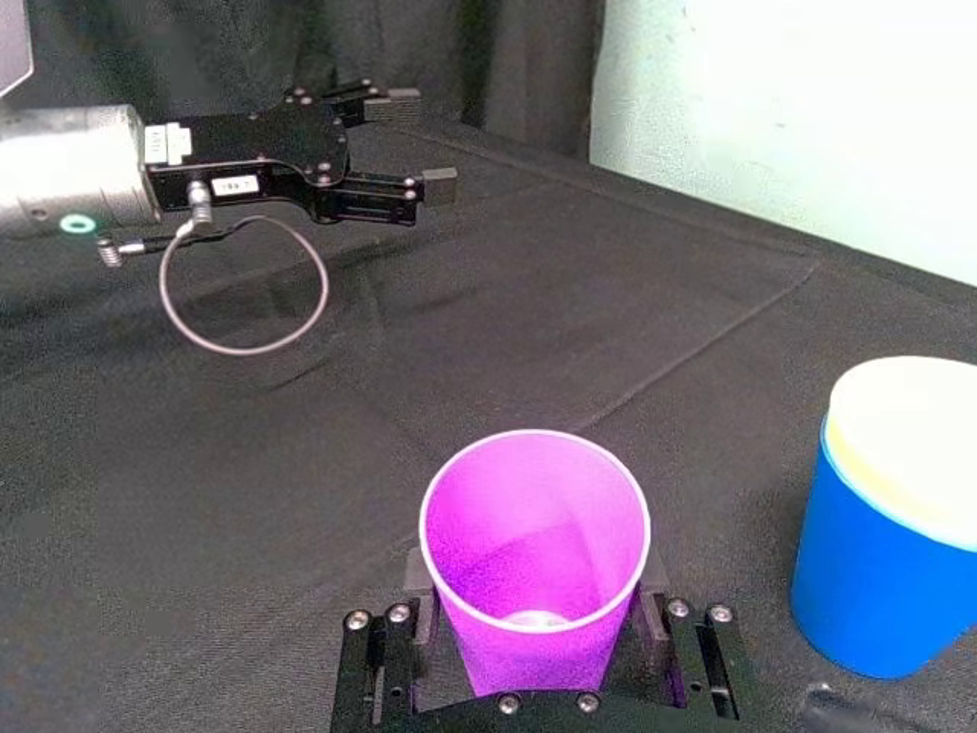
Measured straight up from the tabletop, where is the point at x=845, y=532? Its height is 63 millimetres.
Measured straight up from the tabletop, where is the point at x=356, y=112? Its height is 121 millimetres.
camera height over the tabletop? The camera is at 210 millimetres.
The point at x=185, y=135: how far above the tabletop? It's 132 millimetres up.
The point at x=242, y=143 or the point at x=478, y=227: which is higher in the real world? It's the point at x=242, y=143.
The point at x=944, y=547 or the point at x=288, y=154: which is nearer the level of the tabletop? The point at x=944, y=547 is lower.
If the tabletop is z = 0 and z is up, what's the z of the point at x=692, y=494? Its height is 0 millimetres.
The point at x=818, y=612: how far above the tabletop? It's 18 millimetres up.
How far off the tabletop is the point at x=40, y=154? It's 137 millimetres up.
